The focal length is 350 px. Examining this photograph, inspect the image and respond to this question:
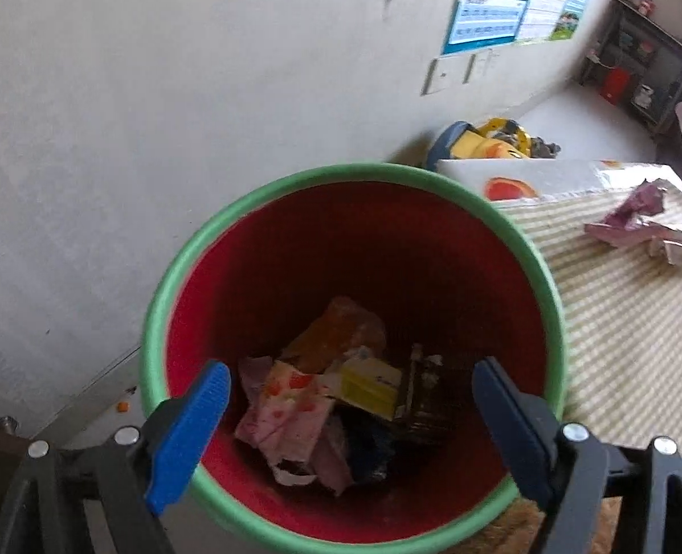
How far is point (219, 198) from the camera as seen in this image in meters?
0.464

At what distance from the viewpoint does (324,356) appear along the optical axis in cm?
33.7

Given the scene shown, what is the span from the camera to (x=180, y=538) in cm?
48.1

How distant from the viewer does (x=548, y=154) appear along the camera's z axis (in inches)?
38.92

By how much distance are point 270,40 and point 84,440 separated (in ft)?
2.567

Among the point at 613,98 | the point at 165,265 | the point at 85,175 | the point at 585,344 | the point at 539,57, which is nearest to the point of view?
the point at 585,344

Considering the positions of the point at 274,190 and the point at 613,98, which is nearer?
the point at 274,190

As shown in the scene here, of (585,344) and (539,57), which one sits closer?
(585,344)

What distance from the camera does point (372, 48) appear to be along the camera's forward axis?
44.9 cm

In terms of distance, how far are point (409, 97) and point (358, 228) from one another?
0.483m

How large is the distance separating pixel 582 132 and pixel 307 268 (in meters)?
1.712

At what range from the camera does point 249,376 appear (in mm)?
281

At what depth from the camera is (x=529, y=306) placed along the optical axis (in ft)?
0.672

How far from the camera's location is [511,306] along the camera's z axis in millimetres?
222

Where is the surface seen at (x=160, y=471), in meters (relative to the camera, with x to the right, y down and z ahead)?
(-0.041, 0.044, 0.063)

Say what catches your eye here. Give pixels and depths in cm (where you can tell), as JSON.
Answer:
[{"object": "crumpled white paper", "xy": [675, 244]}, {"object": "collected trash", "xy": [333, 401], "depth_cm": 26.8}, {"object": "crumpled pink wrapper", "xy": [629, 218], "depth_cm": 25.6}]

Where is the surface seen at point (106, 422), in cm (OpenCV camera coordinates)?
(-47.5, 29.6, 54.6)

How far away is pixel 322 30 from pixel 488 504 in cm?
49.3
